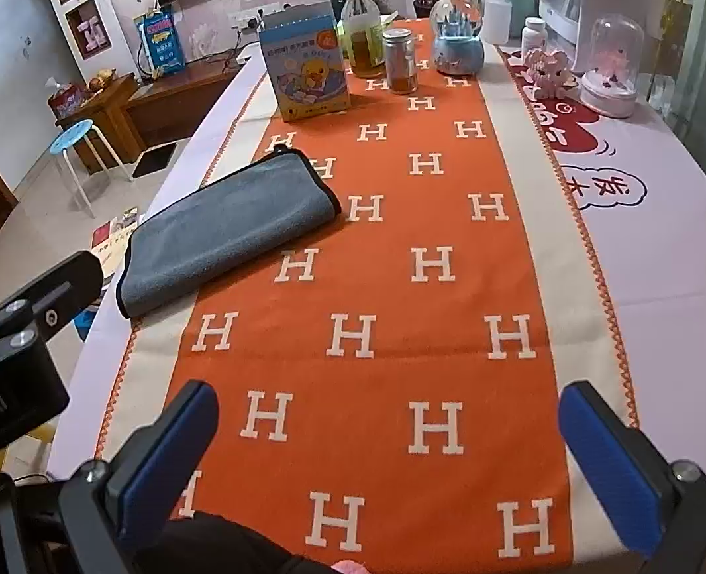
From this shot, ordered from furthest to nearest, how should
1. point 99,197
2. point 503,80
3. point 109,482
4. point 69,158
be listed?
point 69,158
point 99,197
point 503,80
point 109,482

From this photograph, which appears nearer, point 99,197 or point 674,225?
point 674,225

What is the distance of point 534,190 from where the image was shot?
1.491ft

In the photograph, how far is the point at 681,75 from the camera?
570 mm

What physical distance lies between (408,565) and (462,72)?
0.747 meters

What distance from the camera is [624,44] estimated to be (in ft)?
1.472

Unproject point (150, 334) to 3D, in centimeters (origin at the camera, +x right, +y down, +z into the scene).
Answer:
(-23.7, 5.7, 42.9)

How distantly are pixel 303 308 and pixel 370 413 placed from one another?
0.133 meters

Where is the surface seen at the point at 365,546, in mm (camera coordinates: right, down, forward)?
(6, 200, 266)

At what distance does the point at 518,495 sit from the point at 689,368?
210 mm

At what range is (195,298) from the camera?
0.448 meters

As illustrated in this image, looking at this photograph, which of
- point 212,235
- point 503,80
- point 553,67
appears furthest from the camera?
point 503,80

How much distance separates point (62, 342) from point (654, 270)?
202.4cm

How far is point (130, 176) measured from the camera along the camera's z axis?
215.6 cm

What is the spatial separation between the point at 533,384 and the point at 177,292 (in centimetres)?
39.1

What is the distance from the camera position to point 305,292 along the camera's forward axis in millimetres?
424

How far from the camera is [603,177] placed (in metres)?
0.451

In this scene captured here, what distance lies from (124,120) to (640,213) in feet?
8.678

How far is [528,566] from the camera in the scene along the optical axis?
23.0 cm

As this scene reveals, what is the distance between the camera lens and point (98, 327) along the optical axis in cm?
45.5

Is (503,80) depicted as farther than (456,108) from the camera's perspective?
Yes

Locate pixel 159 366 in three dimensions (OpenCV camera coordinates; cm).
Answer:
(-21.0, 8.8, 39.9)

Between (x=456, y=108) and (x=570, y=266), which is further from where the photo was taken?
(x=456, y=108)
